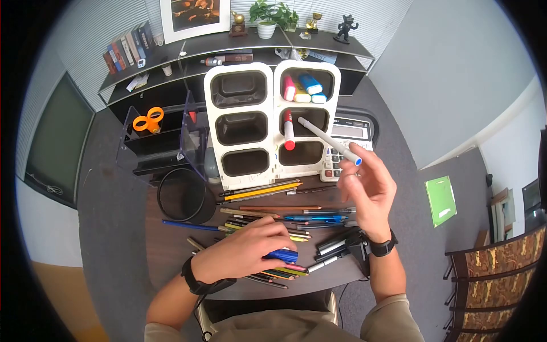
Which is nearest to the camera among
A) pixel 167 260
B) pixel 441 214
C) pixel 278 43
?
pixel 167 260

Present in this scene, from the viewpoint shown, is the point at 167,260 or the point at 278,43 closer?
the point at 167,260

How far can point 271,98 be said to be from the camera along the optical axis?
259 mm

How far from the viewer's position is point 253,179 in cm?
33.9

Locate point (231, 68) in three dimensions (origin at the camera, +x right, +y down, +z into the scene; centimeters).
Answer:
(-7.7, -14.5, 21.5)

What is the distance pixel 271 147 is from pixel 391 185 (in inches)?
8.23

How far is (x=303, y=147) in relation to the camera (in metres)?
0.389

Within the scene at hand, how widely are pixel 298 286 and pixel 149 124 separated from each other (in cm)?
41.4

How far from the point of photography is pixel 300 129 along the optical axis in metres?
0.317

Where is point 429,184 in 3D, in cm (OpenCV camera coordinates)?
(147.8, 16.5, 134.4)

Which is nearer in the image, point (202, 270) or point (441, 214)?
point (202, 270)

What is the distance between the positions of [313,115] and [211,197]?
0.268m

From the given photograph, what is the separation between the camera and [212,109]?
0.242 meters

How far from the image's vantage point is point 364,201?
0.743ft

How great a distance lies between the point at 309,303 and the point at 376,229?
1.256ft

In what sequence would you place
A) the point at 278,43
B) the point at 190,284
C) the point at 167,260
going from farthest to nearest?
1. the point at 278,43
2. the point at 167,260
3. the point at 190,284

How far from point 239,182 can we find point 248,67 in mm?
209

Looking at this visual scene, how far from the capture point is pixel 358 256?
29.1 cm

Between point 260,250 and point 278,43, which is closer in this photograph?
point 260,250

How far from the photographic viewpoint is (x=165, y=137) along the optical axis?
0.352m

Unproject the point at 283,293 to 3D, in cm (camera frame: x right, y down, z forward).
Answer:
(-0.4, 25.8, 29.8)

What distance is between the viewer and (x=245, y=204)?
34.3 centimetres

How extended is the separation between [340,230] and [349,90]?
1388 mm
